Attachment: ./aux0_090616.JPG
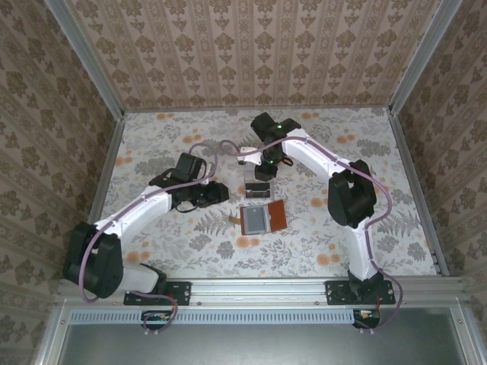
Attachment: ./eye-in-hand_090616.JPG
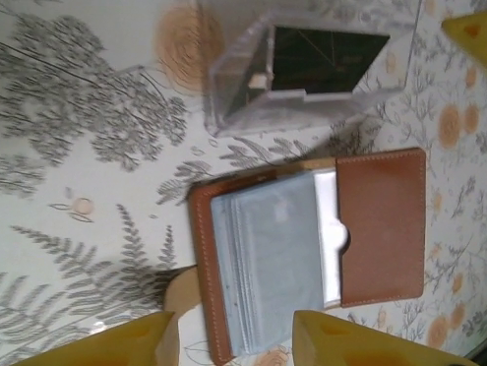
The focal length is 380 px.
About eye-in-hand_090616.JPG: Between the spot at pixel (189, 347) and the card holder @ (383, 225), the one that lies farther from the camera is the card holder @ (383, 225).
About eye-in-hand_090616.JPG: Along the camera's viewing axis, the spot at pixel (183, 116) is 189 mm out.
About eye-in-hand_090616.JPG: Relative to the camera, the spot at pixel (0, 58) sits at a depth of 140 mm.
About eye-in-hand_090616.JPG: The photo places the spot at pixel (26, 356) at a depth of 157 mm.
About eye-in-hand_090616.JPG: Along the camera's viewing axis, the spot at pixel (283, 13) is 218 mm out.
